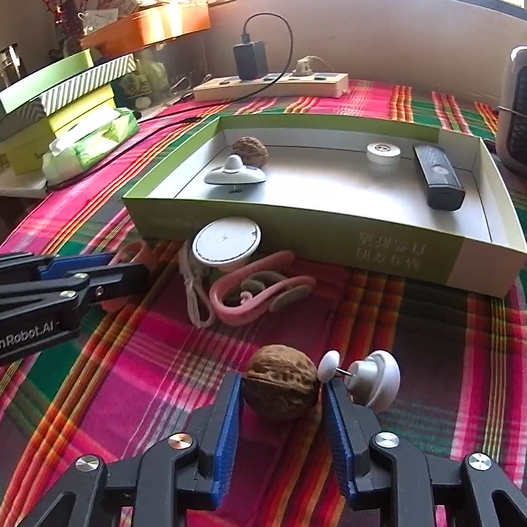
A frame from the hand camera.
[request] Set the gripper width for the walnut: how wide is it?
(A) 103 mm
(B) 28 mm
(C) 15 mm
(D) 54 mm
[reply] B
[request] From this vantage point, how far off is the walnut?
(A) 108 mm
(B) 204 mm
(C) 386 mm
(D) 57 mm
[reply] A
